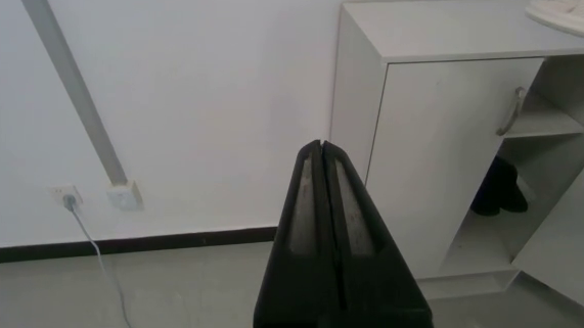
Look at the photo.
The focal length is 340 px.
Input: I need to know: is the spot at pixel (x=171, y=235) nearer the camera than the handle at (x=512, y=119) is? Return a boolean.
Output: false
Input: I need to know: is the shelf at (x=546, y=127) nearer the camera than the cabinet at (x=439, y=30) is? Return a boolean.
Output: false
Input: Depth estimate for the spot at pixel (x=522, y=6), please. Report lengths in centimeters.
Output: about 64.9 cm
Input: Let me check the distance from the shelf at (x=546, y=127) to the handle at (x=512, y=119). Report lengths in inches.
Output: about 9.5 in
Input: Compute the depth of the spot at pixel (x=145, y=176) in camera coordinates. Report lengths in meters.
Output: about 0.937 m
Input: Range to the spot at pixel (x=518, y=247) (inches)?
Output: about 36.8 in
